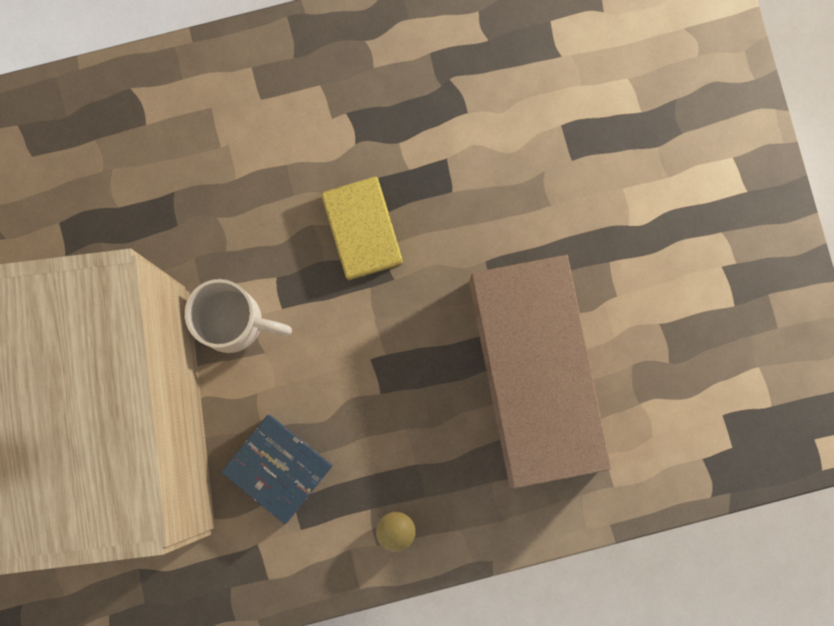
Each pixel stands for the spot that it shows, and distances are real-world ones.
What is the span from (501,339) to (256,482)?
288mm

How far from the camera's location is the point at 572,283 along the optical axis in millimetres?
1488

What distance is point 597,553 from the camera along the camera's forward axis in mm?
2318

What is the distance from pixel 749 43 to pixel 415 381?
1.654 feet

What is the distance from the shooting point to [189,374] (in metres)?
1.493

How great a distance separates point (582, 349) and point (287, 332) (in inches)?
11.61

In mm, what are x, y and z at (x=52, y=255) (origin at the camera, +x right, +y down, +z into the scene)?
(-381, -60, 1567)

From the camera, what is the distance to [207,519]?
1.495m

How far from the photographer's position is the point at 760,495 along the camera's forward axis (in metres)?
1.546

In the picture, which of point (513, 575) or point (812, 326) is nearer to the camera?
point (812, 326)

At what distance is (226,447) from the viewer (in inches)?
60.99

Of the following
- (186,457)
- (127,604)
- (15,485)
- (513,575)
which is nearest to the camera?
(15,485)

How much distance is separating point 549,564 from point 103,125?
1083mm

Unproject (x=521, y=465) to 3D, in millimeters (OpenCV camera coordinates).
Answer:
(103, 149, 1471)

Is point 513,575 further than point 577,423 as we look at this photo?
Yes

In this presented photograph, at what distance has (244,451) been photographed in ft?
4.979

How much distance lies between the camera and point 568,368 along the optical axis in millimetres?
1480
